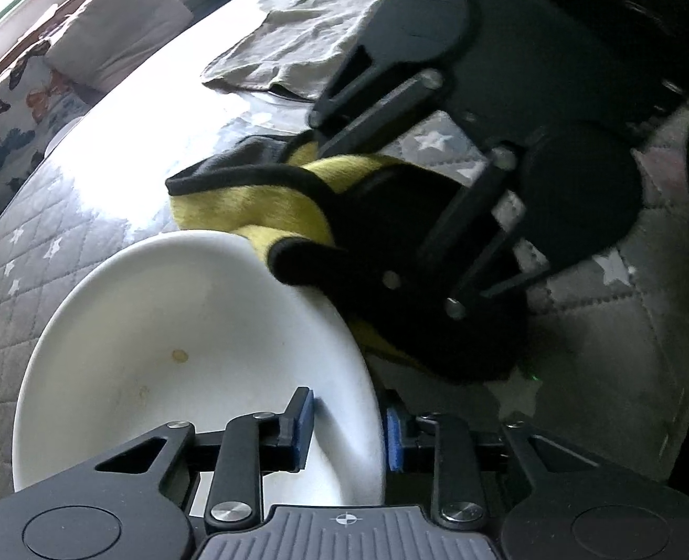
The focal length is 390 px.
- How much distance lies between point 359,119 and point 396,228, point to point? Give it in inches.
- 1.8 inches.
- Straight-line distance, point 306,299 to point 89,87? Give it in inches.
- 65.2 inches.
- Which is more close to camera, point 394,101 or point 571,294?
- Point 394,101.
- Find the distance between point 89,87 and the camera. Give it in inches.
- 47.0 inches.
